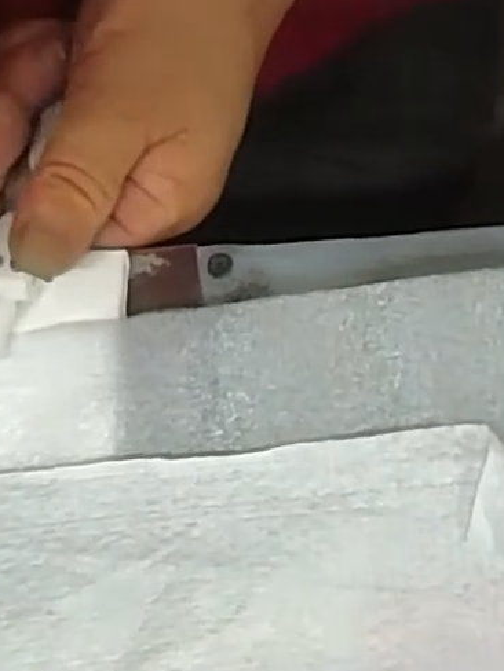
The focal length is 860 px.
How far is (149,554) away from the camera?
226 mm

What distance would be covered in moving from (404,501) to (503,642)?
4.6 cm

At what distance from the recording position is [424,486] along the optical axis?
0.214 m

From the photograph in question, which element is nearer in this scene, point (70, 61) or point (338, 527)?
point (338, 527)

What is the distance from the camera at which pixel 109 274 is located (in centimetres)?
24.5

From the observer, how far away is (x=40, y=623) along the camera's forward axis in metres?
0.225

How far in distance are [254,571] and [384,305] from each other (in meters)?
0.076

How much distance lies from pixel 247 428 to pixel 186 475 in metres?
0.021

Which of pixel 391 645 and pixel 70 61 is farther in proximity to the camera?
pixel 70 61

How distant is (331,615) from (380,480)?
1.47 inches

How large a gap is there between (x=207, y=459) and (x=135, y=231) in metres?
0.071

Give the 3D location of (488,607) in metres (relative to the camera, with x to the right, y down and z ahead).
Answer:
(0.061, 0.071, 0.215)

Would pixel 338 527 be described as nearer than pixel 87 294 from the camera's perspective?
Yes

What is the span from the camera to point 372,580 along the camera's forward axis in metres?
0.216

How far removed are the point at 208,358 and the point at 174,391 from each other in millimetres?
13

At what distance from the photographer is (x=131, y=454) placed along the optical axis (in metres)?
0.231

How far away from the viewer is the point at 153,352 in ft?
0.759

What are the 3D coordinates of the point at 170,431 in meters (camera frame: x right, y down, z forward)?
(-0.021, 0.026, 0.229)

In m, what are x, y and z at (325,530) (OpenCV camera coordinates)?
(0.019, 0.050, 0.217)

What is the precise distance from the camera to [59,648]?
223mm

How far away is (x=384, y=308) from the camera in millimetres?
214
